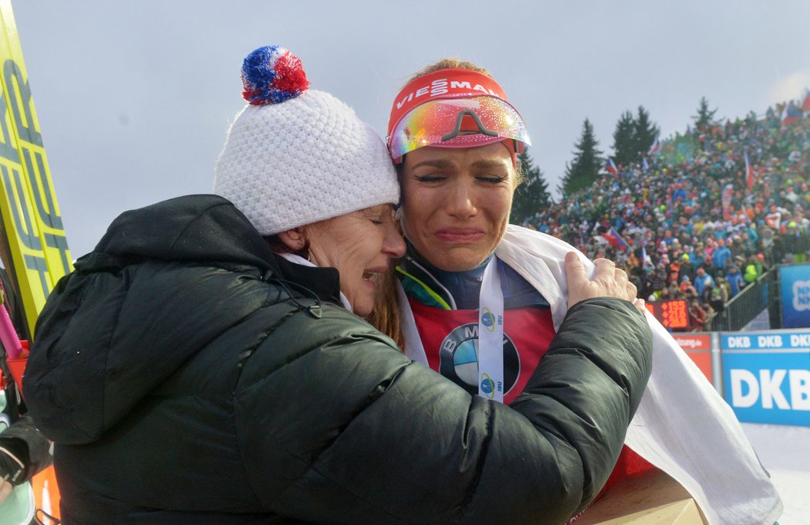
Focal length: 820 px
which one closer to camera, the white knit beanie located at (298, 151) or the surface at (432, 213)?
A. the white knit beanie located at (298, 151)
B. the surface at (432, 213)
A

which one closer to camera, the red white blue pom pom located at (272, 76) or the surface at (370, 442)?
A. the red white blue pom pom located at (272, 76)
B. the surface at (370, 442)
B

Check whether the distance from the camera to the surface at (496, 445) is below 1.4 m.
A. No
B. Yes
B

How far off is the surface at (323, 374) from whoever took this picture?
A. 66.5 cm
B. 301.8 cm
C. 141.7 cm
A

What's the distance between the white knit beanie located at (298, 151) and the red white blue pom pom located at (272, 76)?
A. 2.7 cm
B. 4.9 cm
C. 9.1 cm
C

